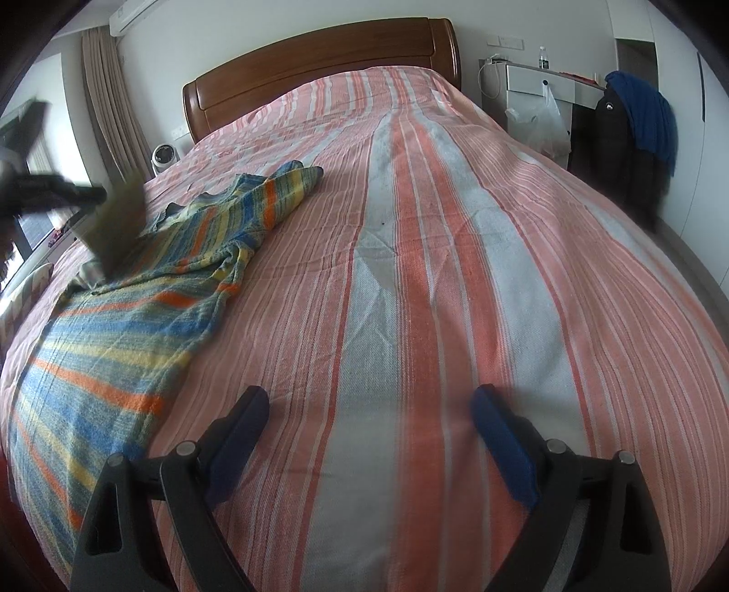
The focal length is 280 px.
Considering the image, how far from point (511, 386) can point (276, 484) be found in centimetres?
9.4

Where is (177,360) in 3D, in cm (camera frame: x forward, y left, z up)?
(12.1, 10.1, -2.5)

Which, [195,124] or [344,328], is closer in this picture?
[344,328]

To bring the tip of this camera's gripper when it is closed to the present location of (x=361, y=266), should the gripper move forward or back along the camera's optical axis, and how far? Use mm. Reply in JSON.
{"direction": "forward", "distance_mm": 30}

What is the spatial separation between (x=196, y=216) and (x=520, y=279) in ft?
1.096

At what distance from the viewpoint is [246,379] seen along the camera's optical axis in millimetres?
117

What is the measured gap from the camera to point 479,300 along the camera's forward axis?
125 millimetres

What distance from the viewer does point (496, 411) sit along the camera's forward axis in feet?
0.253

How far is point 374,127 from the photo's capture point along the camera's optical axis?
471 mm

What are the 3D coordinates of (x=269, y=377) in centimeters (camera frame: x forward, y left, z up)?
(11.6, 4.4, -2.8)

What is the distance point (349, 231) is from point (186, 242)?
17.7 centimetres

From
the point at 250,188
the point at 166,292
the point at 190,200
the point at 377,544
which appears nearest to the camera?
the point at 377,544

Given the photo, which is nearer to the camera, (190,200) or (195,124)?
(190,200)

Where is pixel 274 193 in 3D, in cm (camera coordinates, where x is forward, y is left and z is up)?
(24.9, 9.5, 11.9)

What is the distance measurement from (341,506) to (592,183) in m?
1.779

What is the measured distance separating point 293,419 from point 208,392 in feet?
0.158

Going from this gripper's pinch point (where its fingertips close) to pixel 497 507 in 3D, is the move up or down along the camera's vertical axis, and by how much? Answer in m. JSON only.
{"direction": "down", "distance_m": 0.026}

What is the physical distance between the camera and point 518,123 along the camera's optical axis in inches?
37.65

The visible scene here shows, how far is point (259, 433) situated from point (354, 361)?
0.049 m

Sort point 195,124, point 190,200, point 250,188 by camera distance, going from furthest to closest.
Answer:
point 195,124 → point 190,200 → point 250,188

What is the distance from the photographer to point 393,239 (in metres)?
0.171

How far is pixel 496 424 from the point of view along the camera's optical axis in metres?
0.075

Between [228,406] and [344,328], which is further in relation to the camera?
[344,328]

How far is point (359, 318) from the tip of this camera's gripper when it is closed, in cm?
3.5

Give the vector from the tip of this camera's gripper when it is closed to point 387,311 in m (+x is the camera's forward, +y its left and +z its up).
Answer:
(0.003, -0.008, 0.037)

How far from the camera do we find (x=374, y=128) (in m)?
0.454

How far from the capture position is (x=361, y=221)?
194mm
